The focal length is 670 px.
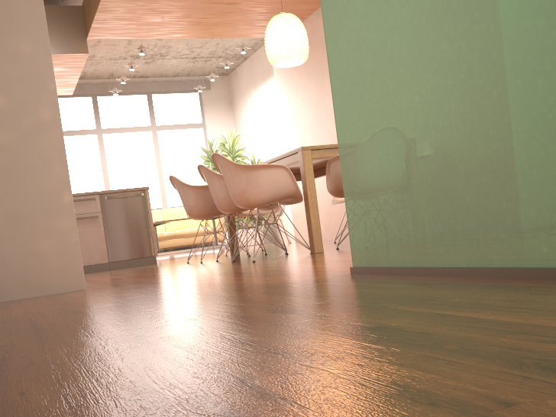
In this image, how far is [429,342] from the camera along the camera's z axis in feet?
3.52

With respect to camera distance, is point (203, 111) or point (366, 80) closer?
point (366, 80)

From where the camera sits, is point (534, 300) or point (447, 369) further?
point (534, 300)

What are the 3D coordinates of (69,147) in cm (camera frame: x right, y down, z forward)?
(-378, -110, 1254)

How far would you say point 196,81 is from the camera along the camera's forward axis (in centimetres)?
1349

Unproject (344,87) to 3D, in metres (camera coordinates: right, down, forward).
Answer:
(0.26, -0.46, 2.62)

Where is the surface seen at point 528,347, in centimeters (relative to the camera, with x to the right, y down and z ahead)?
(36, 20, 94)

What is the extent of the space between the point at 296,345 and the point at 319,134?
24.9 ft

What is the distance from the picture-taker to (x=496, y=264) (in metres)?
1.90

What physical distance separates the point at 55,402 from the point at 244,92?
1233 cm

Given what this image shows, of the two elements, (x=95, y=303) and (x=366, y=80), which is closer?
(x=366, y=80)

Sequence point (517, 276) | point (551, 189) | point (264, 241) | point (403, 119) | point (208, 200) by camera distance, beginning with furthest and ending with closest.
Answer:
point (264, 241) → point (208, 200) → point (403, 119) → point (517, 276) → point (551, 189)

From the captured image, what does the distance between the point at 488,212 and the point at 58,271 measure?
9.59 feet

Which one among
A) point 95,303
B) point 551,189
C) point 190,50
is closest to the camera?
point 551,189

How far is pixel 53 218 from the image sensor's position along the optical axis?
410 cm

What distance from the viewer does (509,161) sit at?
1821mm

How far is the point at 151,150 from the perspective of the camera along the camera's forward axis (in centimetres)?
1309

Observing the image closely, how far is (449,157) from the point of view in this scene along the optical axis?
6.76 ft

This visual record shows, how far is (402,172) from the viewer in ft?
7.57

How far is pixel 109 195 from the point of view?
25.2 feet

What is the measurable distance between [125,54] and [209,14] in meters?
3.80

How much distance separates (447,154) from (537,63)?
0.44 meters

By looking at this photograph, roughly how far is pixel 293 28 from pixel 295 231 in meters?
3.87
